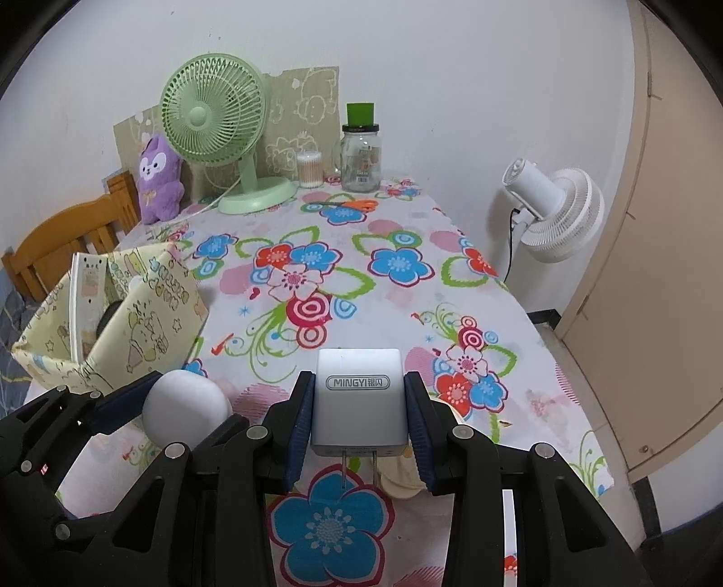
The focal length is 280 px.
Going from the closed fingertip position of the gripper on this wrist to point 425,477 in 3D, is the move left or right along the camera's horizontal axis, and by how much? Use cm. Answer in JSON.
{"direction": "right", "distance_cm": 1.9}

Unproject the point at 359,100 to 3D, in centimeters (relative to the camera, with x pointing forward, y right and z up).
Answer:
(50.8, 0.0, 47.9)

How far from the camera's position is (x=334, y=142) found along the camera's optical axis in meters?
0.574

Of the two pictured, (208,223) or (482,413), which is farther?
(208,223)

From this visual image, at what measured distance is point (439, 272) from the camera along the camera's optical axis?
329 millimetres

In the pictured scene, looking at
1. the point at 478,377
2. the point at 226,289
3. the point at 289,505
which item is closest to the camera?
the point at 289,505

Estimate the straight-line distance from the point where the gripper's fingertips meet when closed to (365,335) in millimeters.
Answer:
131

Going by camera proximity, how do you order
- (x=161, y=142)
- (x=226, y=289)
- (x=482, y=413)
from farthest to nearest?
(x=161, y=142)
(x=226, y=289)
(x=482, y=413)

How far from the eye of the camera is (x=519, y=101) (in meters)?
0.503

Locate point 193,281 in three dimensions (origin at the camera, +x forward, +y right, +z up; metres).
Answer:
(0.249, -0.171, 0.028)

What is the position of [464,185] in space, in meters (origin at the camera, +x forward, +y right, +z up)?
(0.684, 0.294, 0.347)

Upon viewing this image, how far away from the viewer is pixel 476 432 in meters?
0.075

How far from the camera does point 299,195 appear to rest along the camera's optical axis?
0.534 metres

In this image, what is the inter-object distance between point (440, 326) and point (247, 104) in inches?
16.64

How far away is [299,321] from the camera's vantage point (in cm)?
27.4

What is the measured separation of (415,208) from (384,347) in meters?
0.320

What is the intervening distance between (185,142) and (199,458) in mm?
501

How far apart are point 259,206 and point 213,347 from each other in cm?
33.8

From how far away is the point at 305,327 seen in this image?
0.268 metres

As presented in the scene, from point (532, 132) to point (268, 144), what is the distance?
72.8 centimetres

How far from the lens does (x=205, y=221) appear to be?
1.560 feet

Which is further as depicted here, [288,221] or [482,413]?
[288,221]

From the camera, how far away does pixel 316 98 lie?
1.611 ft

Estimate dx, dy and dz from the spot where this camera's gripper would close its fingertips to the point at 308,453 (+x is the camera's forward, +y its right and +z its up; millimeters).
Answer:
(49, -37, -67)

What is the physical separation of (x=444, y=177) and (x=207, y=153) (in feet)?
1.903

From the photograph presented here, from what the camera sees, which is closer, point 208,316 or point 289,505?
point 289,505

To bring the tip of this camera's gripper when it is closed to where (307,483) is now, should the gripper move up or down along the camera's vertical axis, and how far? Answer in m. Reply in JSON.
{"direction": "down", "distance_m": 0.083}
